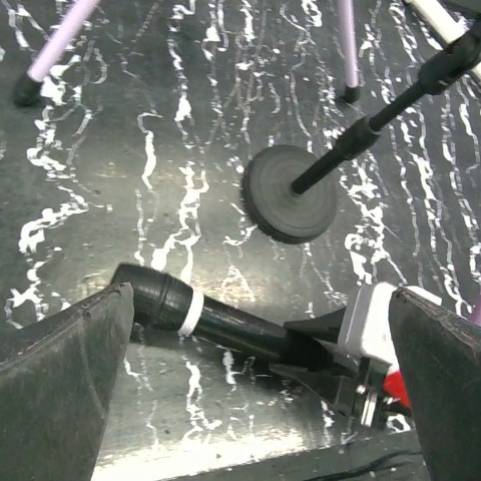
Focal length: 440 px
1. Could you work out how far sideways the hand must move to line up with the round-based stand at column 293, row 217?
30 mm right.
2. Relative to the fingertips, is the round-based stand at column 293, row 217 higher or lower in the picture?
Higher.
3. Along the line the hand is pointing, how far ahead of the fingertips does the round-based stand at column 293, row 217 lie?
226 mm.
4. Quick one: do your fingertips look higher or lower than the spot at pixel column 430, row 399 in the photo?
Higher.
